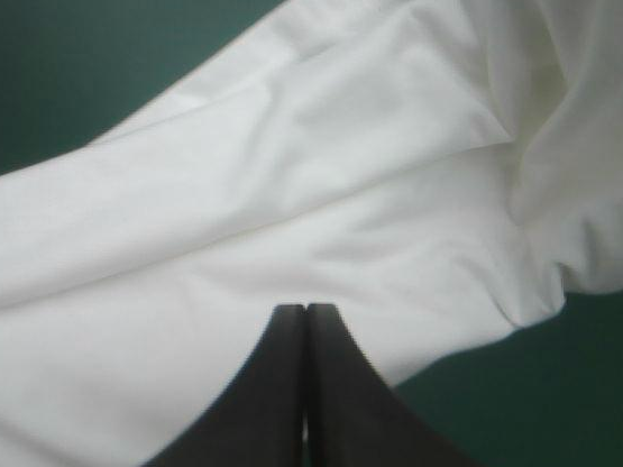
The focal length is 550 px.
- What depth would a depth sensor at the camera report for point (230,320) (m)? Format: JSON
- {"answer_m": 0.243}
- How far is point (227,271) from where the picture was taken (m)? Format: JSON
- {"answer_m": 0.239}
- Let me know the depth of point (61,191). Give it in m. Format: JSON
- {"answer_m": 0.224}
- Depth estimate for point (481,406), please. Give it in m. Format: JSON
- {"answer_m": 0.263}
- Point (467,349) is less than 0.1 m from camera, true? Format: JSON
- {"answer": false}
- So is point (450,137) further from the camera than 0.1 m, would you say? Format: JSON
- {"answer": true}
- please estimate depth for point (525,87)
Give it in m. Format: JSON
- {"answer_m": 0.249}
